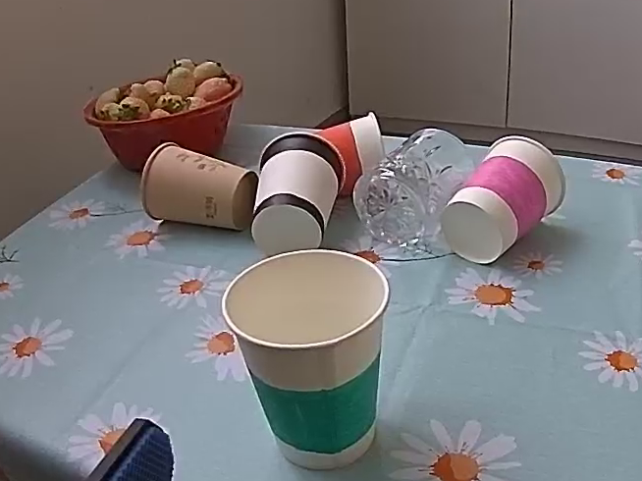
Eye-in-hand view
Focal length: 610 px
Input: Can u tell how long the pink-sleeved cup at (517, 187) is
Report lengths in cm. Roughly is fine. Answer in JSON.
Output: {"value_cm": 11}
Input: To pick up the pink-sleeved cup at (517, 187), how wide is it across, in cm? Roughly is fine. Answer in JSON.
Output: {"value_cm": 6}
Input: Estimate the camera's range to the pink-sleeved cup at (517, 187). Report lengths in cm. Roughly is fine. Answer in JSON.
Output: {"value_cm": 44}
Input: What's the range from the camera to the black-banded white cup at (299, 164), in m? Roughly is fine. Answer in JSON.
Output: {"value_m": 0.47}
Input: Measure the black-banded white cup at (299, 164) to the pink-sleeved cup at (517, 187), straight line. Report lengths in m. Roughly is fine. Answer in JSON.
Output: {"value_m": 0.17}
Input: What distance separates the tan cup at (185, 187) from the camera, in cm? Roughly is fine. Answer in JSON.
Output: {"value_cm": 48}
